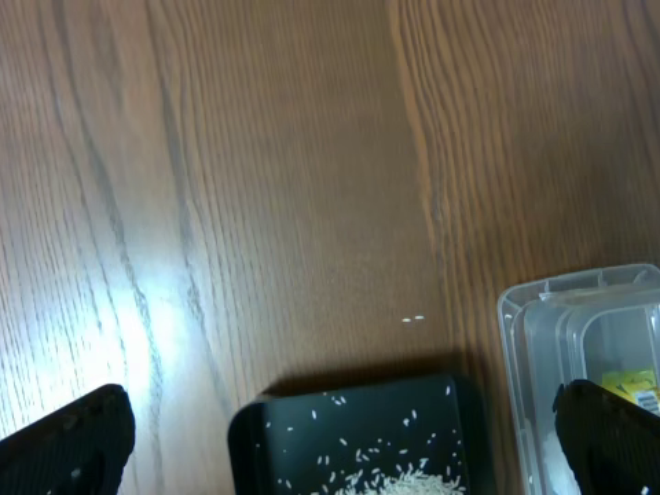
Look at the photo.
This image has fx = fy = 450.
> How far do I need to slide sideways to line up with the black tray seen at 363,413 in centimeters? Tell me briefly.
1.8 cm to the right, more or less.
> How far in the gripper's pointing direction does the black tray seen at 363,413 lie beyond the fingertips in centimeters? Answer in a sentence.
That'd be 19.4 cm.
